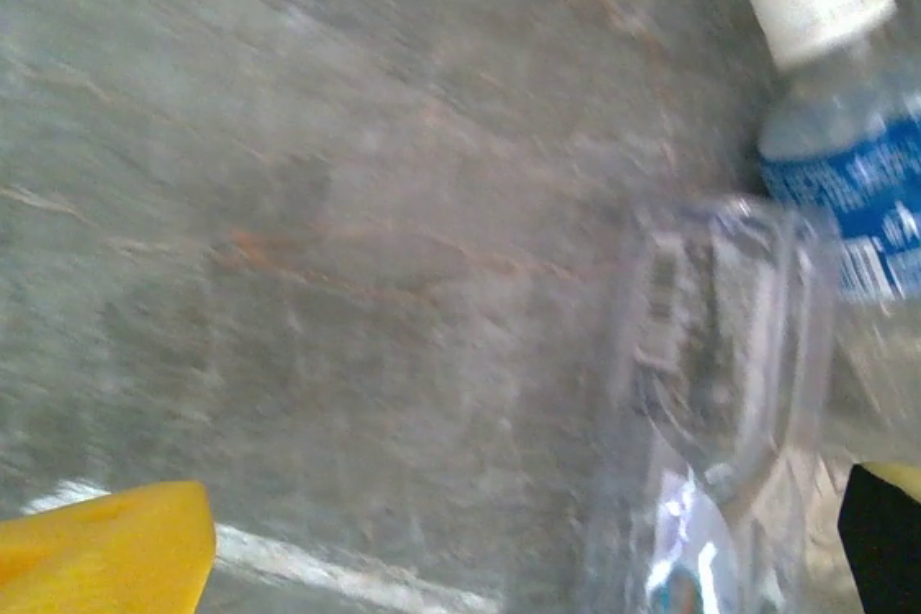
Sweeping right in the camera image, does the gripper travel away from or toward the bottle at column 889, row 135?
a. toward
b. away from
a.
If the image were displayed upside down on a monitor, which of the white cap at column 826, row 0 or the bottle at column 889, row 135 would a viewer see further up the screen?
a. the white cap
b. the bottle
b.
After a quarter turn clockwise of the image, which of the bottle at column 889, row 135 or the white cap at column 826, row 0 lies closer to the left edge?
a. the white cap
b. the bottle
b.
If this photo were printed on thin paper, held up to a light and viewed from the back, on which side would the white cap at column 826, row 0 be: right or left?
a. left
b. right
a.
